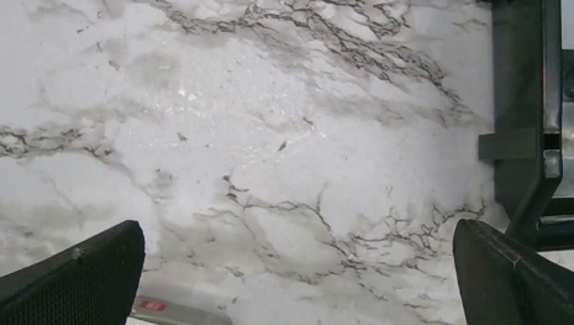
Could you work out the distance between the surface at column 511, row 161 and the surface at column 307, row 140 (mm)? Between the surface at column 511, row 161 and the surface at column 307, row 140, the distance is 109 mm.
what's the real distance the surface at column 279, row 242 to the surface at column 304, row 200
In mm, please. The estimated distance from the surface at column 304, row 200 to the surface at column 279, row 242 is 27 mm.
What depth does the camera see the surface at column 307, row 140 at (mm)? The surface at column 307, row 140 has a depth from the camera of 300 mm.
Say the depth of the surface at column 175, row 176. In mm, please. The surface at column 175, row 176 appears at a camera distance of 300 mm.
If I'm looking through this camera, how far away is the surface at column 304, row 200 (mm)? The z-distance from the camera to the surface at column 304, row 200 is 300 mm.
I want to know how far the surface at column 279, row 242 is from the camera. In mm, please. The estimated depth of the surface at column 279, row 242 from the camera is 300 mm.
quick q: the surface at column 419, row 78 under 100 mm from the cam? Answer yes or no. no
